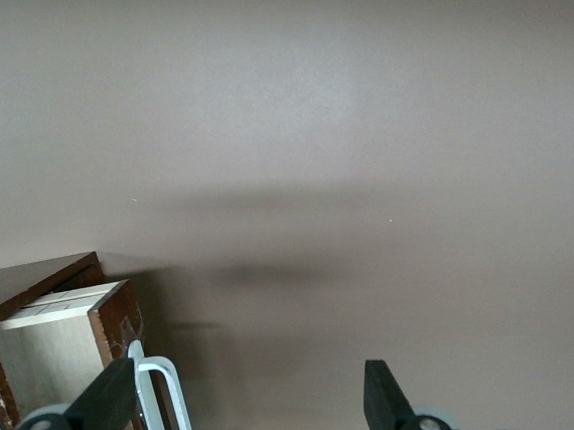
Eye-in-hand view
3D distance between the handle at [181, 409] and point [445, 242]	0.373 metres.
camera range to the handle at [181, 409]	0.387 metres.
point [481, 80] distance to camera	0.470 metres.
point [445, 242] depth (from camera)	0.512 metres.
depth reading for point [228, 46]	0.459 metres.
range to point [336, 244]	0.511 metres.
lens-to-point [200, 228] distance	0.505 metres.
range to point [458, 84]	0.471 metres.
